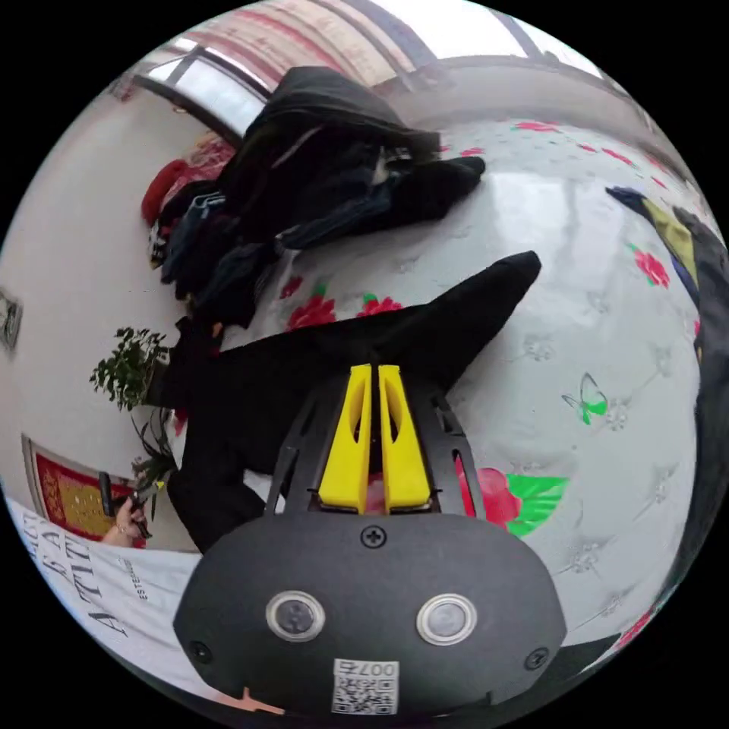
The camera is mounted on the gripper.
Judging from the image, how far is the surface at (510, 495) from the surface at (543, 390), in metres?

0.125

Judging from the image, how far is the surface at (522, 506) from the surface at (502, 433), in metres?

0.087

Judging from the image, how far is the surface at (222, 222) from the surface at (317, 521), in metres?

0.832

